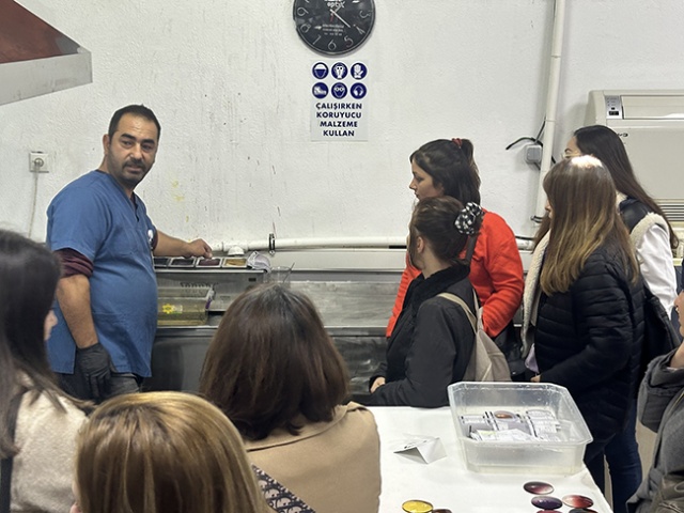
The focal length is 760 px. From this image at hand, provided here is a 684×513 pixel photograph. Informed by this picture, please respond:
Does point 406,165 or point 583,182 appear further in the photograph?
point 406,165

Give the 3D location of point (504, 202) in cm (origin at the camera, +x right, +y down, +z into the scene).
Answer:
(74, -25, 346)

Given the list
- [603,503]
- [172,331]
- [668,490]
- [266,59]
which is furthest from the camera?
[266,59]

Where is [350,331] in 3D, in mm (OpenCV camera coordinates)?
(29, 276, 2789)

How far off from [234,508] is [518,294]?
1.77 metres

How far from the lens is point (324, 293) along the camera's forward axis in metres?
3.25

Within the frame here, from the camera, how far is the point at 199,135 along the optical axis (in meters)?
3.38

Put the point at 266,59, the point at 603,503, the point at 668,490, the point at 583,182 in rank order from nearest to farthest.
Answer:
the point at 668,490 < the point at 603,503 < the point at 583,182 < the point at 266,59

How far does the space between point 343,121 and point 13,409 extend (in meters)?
2.36

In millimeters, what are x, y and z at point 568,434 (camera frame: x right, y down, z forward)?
(528, 416, 1777)

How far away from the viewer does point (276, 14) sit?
3.27 metres

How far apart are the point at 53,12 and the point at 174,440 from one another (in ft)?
9.21

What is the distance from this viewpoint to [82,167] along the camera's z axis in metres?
3.39

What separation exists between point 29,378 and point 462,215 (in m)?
1.18

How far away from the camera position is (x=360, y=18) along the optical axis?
10.8 ft

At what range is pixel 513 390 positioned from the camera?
77.7 inches

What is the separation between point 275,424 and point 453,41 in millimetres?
2477

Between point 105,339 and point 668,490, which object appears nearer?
point 668,490

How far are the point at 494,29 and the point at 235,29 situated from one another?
1.12m

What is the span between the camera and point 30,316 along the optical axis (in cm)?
133

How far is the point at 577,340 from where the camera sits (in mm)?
2062

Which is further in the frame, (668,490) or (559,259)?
(559,259)

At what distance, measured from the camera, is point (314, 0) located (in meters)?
3.25
